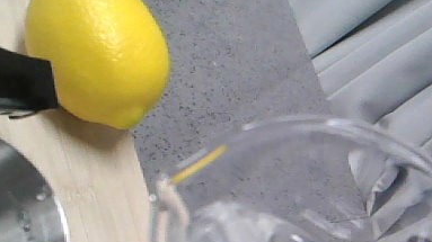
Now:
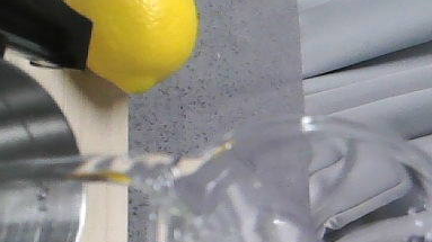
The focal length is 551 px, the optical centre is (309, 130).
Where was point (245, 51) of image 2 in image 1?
[241, 50]
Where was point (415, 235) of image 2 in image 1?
moved
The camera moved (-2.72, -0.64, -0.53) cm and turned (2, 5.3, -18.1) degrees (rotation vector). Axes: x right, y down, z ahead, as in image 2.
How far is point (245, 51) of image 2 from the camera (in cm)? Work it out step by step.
In image 1: (241, 50)
Lens distortion: small
With the camera's turn undone = (241, 50) rotated by (-2, -5.3, 18.1) degrees = (216, 43)
Parallax in x = 216 - 245 = -29 px
Pixels from centre = 216 - 309 = -93 px
Depth = (focal length * move right - pixels from centre * move ahead) / parallax = (551 * (-2.72) - (-93) * (-0.53)) / (-29) = (-1498.72 - 49.29) / (-29) = -1548.01 / (-29) = 53.4 cm
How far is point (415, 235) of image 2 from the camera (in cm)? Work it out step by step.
In image 1: it moved, so can't triangulate
Depth ≈ 12.9 cm
